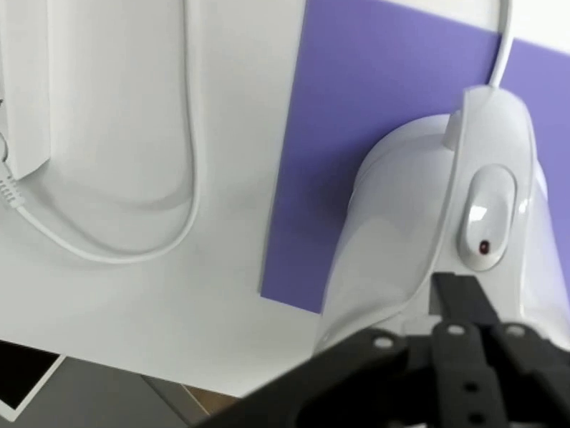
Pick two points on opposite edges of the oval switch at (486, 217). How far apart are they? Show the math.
True size ≈ 1.8 cm
Edges: (464, 212), (511, 223)
Apparent size = √((511 - 464)² + (223 - 212)²) = 48 px
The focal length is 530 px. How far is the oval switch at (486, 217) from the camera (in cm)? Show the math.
Distance from the camera = focal length × true size / apparent size = 530 × 1.8 / 48 = 19.9 cm
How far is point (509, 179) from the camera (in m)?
0.19
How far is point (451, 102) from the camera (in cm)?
33.6
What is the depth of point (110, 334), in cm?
52.8
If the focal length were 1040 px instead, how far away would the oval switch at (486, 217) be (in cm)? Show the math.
Distance from the camera = focal length × true size / apparent size = 1040 × 1.8 / 48 = 39.0 cm
